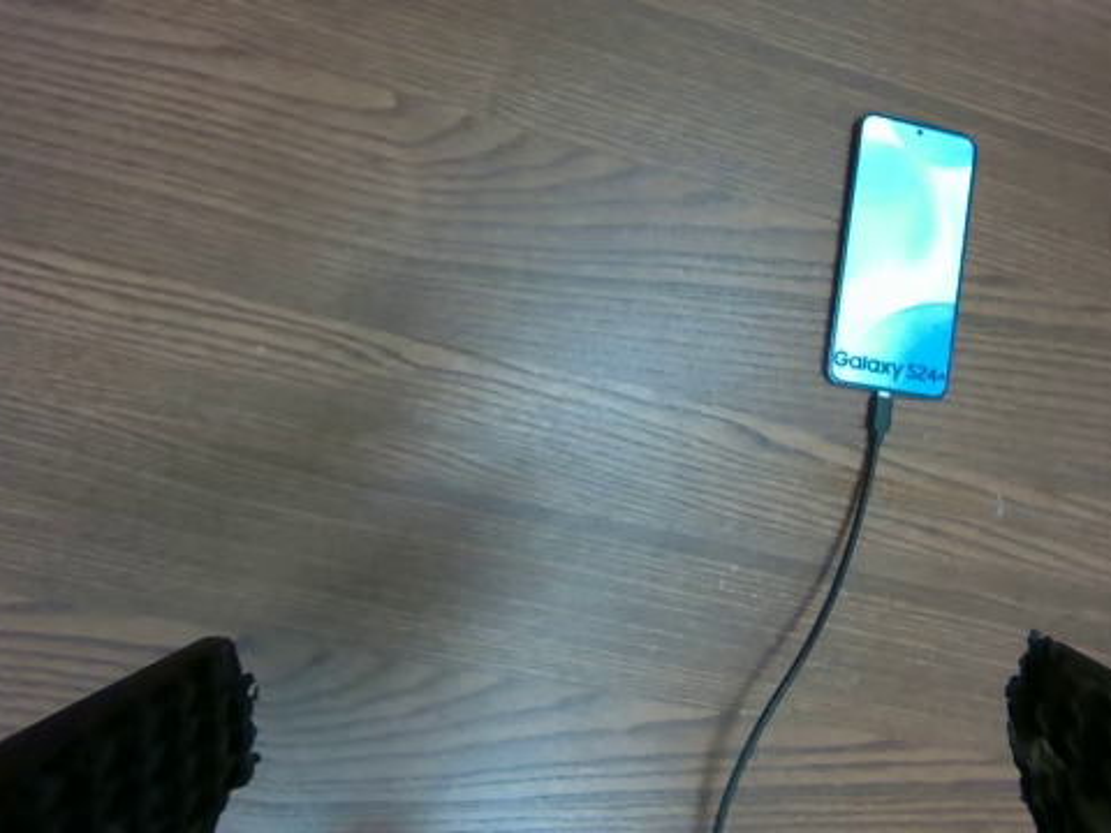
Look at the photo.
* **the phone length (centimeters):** 15.6
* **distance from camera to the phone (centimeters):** 42.8
